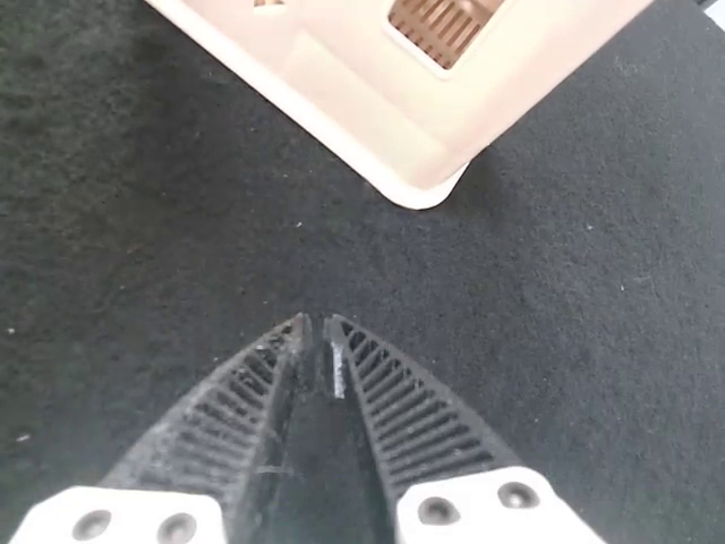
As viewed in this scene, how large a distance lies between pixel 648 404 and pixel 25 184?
22.7cm

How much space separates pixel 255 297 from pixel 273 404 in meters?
0.058

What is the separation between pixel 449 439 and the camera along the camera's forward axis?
3.74 inches

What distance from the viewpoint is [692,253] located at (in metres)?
0.238

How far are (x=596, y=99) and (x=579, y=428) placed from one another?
162 mm

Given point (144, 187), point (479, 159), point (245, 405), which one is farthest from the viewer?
point (479, 159)

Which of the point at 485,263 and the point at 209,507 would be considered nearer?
the point at 209,507

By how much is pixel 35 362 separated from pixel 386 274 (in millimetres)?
106

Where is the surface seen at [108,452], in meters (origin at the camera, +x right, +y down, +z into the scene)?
(-0.064, 0.049, 0.134)

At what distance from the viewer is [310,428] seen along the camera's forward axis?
0.502 feet

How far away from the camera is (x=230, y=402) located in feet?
0.340

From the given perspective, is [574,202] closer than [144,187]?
No

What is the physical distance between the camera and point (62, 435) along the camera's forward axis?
0.431 ft

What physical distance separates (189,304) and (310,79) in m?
0.086

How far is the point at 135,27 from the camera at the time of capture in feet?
0.580

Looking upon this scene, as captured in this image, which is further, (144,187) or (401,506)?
(144,187)

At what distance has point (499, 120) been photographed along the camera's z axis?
0.494ft

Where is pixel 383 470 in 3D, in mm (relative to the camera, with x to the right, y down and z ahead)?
(5, 36, 89)

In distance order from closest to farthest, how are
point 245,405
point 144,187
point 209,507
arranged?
point 209,507 → point 245,405 → point 144,187

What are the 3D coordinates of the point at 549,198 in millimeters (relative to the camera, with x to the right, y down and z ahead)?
(82, -28, 217)

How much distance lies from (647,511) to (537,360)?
64 millimetres

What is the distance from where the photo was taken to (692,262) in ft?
0.772

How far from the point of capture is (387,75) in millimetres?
156
